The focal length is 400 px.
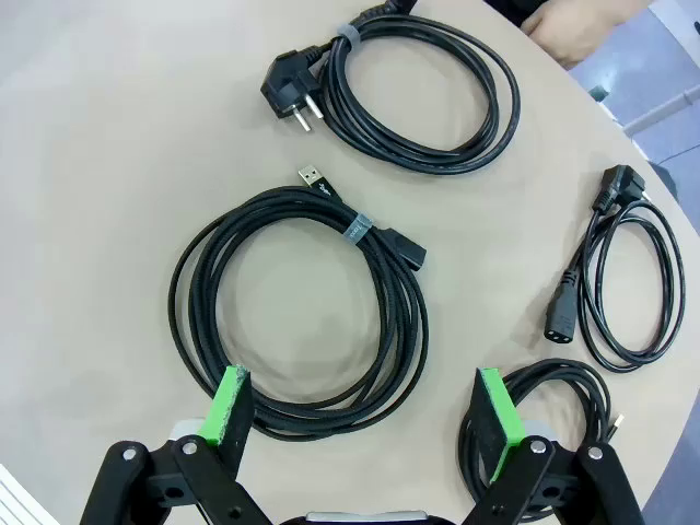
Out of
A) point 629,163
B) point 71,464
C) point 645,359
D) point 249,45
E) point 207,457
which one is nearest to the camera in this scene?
point 207,457

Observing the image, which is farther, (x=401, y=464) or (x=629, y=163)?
(x=629, y=163)

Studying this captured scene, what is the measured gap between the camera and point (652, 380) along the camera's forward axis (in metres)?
0.296

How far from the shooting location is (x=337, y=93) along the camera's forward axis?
255mm

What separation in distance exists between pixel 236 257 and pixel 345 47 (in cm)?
17.3

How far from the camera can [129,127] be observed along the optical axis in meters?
0.239

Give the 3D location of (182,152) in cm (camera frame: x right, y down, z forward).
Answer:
(-11.7, -8.2, 24.4)

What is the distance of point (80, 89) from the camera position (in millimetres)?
234

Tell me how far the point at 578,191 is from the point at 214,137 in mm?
295

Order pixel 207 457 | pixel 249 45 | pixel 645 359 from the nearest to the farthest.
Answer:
pixel 207 457 → pixel 249 45 → pixel 645 359

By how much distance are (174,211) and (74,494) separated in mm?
223

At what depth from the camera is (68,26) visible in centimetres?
23.5

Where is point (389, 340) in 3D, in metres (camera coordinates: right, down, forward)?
(0.023, 0.043, 0.242)

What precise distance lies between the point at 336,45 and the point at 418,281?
182 mm

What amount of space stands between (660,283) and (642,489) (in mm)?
218

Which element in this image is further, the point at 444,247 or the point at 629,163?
the point at 629,163

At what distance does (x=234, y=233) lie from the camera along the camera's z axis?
233 millimetres

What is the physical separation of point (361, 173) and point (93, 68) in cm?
23.7

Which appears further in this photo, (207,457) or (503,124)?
(503,124)

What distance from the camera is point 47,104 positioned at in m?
0.227

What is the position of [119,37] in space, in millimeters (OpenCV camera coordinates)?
(-193, -194, 244)

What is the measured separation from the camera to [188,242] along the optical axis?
0.239m

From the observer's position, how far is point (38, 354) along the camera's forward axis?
8.25 inches
